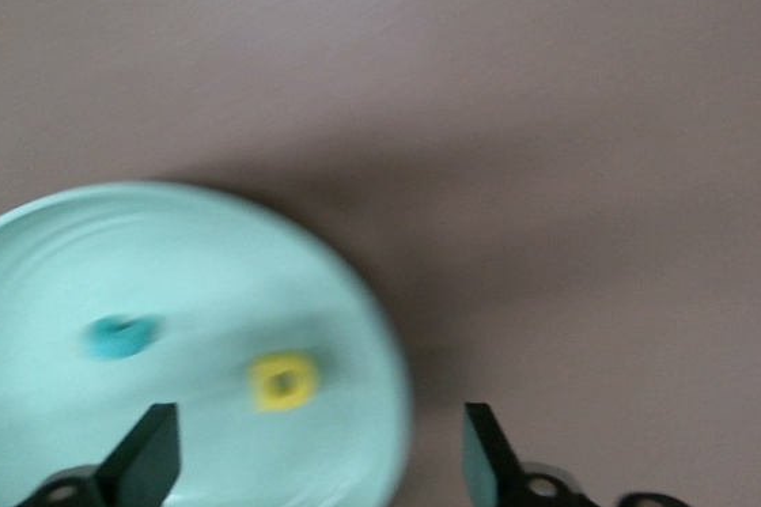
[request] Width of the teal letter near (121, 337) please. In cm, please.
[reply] Approx. 1.7 centimeters
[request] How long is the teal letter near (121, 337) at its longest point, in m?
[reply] Approx. 0.028 meters
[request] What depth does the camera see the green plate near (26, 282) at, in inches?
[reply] Approx. 8.4 inches
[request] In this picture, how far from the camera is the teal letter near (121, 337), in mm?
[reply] Approx. 218 millimeters
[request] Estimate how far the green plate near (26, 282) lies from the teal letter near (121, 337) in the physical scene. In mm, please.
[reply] Approx. 44 millimeters
